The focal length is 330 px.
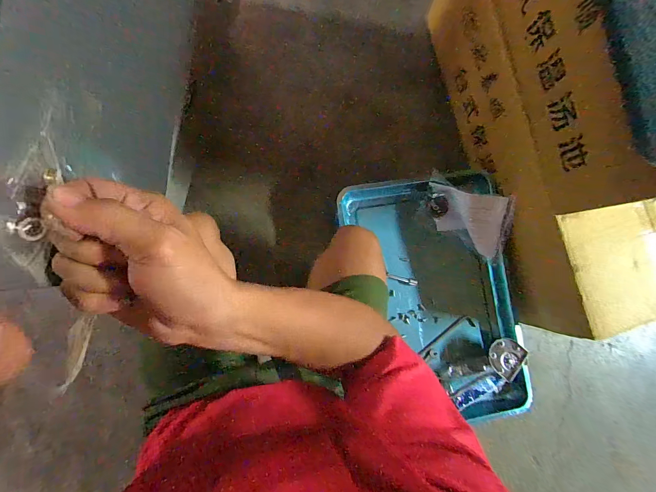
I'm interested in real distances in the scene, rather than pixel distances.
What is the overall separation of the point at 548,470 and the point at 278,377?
781mm

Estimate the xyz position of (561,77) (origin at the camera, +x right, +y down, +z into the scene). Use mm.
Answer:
(392, -282, 557)

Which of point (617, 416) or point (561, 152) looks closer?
point (561, 152)

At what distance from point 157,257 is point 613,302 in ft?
3.239

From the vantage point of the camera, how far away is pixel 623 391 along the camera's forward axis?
0.890 meters

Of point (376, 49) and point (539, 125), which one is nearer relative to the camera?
point (539, 125)

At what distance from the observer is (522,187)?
0.710 metres

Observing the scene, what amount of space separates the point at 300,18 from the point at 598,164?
0.801m

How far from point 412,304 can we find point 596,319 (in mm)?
539

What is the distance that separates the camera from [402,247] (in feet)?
2.659

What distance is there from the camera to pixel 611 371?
906mm

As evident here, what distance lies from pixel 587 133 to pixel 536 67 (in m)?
0.178

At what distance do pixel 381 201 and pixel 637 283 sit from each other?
0.551m

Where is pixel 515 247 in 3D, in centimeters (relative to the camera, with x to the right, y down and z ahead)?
(45.4, 0.4, 80.2)

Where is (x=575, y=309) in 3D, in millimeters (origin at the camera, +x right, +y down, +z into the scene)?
(501, 129, 673)

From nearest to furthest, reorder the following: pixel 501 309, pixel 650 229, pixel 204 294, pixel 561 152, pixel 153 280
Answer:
pixel 153 280
pixel 204 294
pixel 561 152
pixel 650 229
pixel 501 309

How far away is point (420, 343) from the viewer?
0.794 m

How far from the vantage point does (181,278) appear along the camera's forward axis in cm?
19.5

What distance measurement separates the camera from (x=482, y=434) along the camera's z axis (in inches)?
34.77

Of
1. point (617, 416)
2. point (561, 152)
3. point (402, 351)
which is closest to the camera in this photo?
point (402, 351)

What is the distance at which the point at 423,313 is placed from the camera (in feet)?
2.643

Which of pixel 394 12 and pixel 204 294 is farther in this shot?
pixel 394 12

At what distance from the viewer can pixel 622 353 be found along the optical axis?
0.927m
